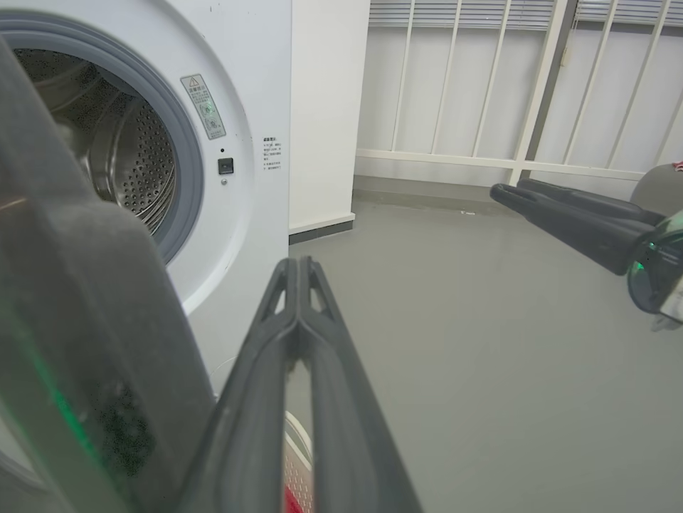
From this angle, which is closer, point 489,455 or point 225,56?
point 225,56

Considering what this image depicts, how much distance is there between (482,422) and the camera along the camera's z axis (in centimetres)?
72.1

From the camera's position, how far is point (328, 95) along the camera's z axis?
1211 mm

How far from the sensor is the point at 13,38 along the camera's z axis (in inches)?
11.13

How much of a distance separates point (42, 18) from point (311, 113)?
95.4 cm

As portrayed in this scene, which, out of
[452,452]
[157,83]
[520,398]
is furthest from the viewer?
[520,398]

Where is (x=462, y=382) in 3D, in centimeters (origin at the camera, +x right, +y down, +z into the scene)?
(26.3, 27.7, 80.5)

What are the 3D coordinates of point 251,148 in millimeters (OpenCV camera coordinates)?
(-126, -151, 479)

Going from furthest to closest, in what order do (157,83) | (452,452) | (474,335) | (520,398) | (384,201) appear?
1. (384,201)
2. (474,335)
3. (520,398)
4. (452,452)
5. (157,83)

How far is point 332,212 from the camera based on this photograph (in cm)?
145.0

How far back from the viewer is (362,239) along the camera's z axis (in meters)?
1.373

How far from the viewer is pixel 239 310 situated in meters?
0.594

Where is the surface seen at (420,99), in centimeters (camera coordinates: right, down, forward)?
(36.7, -73.3, 166.1)

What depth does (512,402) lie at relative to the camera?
0.773 m

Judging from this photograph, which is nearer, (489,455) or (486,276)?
(489,455)

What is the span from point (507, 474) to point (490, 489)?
4.9 cm

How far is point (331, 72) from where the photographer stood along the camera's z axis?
118.0cm

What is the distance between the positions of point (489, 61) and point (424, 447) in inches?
58.78

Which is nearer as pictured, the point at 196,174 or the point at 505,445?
the point at 196,174

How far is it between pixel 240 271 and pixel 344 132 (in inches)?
36.55

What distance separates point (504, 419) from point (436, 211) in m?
1.102

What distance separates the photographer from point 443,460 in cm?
63.9

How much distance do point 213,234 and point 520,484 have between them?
65.0 cm
